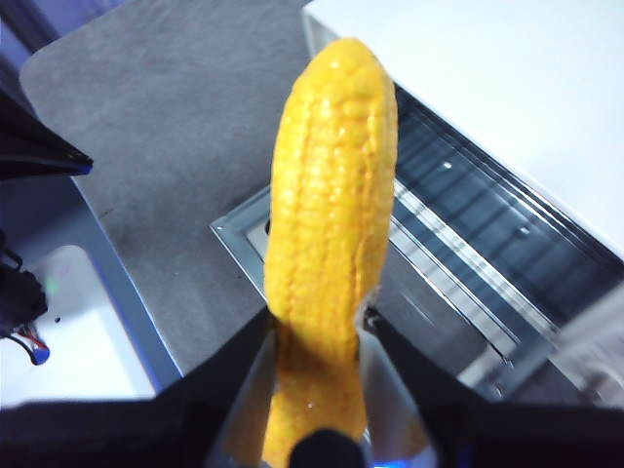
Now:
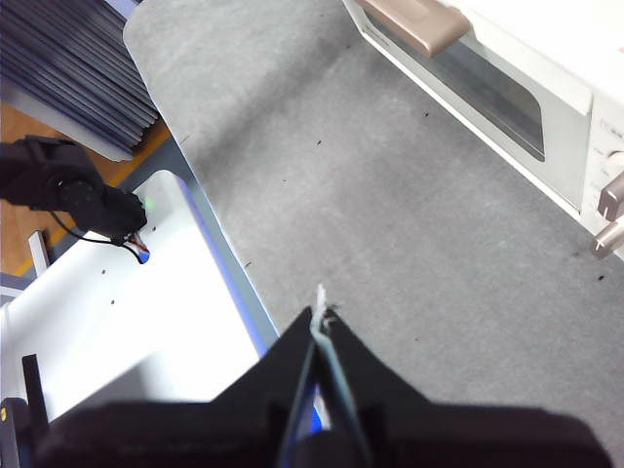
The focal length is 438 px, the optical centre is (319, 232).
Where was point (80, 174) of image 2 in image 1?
out of view
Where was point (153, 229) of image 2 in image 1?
[56, 320]
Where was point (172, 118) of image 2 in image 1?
[88, 185]
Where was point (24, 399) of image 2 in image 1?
out of view
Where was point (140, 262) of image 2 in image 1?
[35, 363]
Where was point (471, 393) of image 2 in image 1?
out of view
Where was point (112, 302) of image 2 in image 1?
out of view
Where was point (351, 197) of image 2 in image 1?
hidden
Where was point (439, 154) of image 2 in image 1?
[404, 269]
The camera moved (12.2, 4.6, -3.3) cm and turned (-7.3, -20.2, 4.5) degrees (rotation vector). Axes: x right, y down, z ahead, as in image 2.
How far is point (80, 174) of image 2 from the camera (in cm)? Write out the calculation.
Same point in image 1: out of view, so can't triangulate
Depth by eye ≈ 48.2 cm
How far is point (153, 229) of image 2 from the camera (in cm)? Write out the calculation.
Same point in image 1: (56, 320)
Lens distortion: small
Without the rotation = (56, 320) rotated by (7.3, 20.2, -4.5) degrees = (243, 267)
Disparity in x = 243 - 153 = 90 px
Pixels from centre = 243 - 319 = -76 px
Depth = (focal length · move right - pixels from centre · move ahead) / disparity = (438 · 12.2 - (-76) · (-3.3)) / 90 = (5343.6 - 250.8) / 90 = 5092.8 / 90 = 56.6 cm
